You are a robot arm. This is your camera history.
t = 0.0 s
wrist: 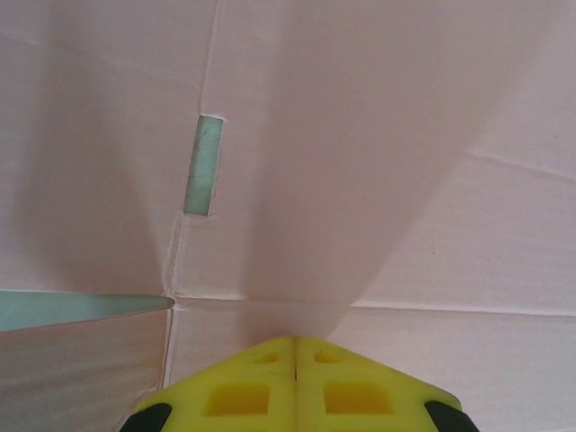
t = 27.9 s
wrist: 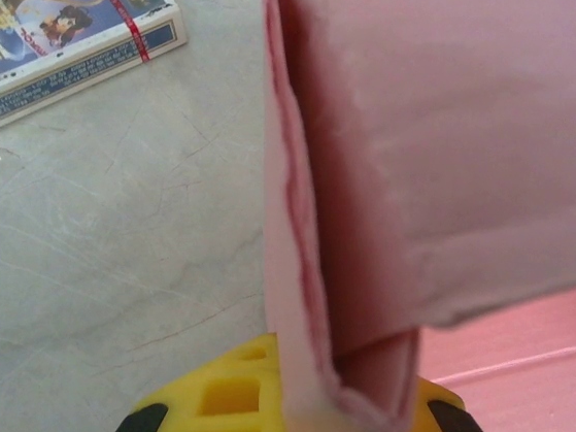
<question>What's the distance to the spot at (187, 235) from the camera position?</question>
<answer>Roughly 13.6 cm.</answer>
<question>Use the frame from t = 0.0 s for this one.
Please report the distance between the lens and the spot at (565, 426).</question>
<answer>Roughly 13.9 cm.</answer>
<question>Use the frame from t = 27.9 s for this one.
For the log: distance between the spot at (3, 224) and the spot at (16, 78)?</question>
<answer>Estimated: 4.7 cm.</answer>
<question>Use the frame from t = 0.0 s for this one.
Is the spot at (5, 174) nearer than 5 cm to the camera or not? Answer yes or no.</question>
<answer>no</answer>
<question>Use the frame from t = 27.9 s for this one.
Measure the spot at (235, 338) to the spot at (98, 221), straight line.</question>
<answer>Roughly 6.0 cm.</answer>
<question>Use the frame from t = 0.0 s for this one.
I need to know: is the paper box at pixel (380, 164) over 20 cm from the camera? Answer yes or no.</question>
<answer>no</answer>
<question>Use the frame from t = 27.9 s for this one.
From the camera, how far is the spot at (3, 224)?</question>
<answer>About 13.2 cm.</answer>
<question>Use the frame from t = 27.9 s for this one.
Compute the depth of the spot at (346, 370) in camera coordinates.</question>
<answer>The spot at (346, 370) sits about 7.3 cm away.</answer>
